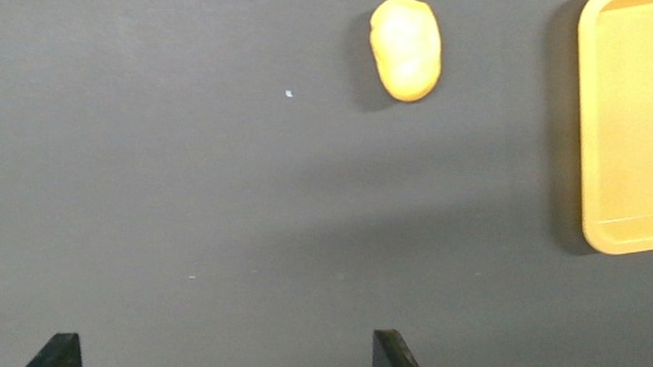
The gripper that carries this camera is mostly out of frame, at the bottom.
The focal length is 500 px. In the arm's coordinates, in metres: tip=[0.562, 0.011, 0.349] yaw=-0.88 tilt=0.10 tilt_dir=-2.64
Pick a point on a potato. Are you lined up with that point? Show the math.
Potato: pixel (407, 49)
Where the gripper would land: (256, 171)
Gap right in the picture ≈ 0.136 m
Gap up in the picture ≈ 0.117 m
Picture right, in the arm's axes = (cos(yaw), sin(yaw)) = (cos(-0.88), sin(-0.88)) = (0.637, -0.771)
Picture up, in the arm's axes = (-sin(yaw), cos(yaw)) = (0.771, 0.637)
Move = gap right · picture right + gap up · picture up = 0.136 · (0.637, -0.771) + 0.117 · (0.771, 0.637) = (0.177, -0.030) m
New position = tip + move = (0.562, 0.011) + (0.177, -0.030) = (0.739, -0.019) m
Distance to move = √(0.177² + (-0.030)²) = 0.180 m
Lined up (within 0.02 m)? 0.180 ≥ 0.02, so no
